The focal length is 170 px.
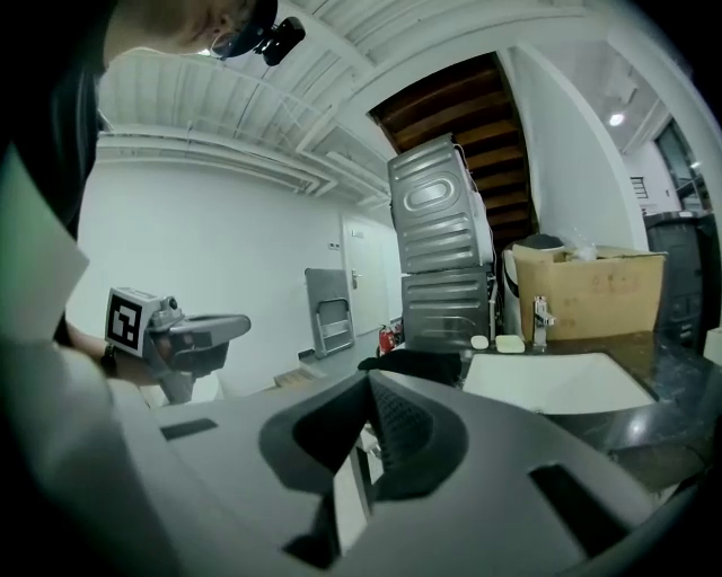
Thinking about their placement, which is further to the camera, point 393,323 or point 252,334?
point 393,323

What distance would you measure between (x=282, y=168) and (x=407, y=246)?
176.4 centimetres

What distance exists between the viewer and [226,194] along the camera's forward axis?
1425mm

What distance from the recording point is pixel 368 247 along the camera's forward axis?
316.8 centimetres

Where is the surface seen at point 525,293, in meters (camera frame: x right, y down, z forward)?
(0.732, 0.028, 0.625)

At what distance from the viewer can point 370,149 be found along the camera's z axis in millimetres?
1675

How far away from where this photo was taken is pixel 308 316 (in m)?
2.133

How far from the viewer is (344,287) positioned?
7.858 feet

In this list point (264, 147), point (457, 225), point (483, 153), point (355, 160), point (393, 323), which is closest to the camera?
point (457, 225)

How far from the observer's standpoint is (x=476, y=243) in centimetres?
78.0

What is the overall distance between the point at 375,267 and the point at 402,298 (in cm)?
224.0

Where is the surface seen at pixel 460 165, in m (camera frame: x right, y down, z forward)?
(0.535, -0.707, 0.781)

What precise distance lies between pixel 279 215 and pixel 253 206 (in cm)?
33.9

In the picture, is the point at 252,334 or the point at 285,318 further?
the point at 285,318

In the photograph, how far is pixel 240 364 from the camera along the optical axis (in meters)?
1.448

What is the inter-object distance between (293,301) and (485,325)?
1.962 metres

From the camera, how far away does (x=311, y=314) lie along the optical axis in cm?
194.1

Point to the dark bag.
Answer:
(411, 363)
